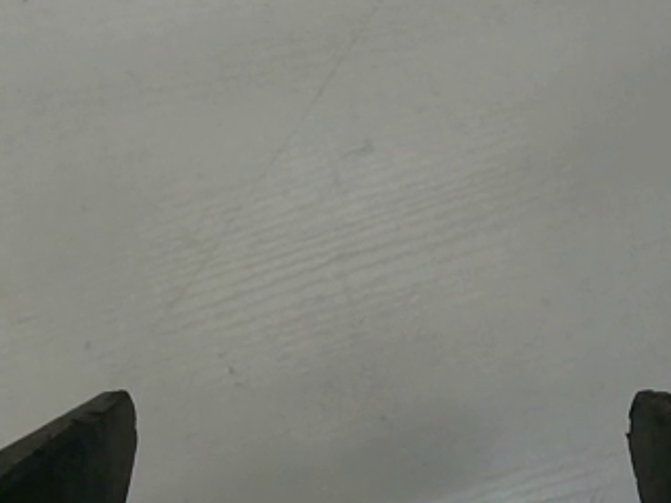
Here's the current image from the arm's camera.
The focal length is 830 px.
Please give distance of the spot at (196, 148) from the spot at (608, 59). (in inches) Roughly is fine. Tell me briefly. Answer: Taking depth into account, the spot at (196, 148) and the spot at (608, 59) are 5 inches apart.
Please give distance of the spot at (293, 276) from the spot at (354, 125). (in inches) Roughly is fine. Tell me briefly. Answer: Taking depth into account, the spot at (293, 276) and the spot at (354, 125) are 2 inches apart.
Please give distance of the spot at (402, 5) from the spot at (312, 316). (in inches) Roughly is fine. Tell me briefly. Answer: Taking depth into account, the spot at (402, 5) and the spot at (312, 316) are 4 inches apart.
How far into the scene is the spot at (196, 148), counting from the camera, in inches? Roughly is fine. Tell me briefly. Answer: Along the camera's viewing axis, the spot at (196, 148) is 10 inches out.
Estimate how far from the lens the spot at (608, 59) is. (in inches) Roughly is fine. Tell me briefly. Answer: In camera coordinates, the spot at (608, 59) has a depth of 10 inches.
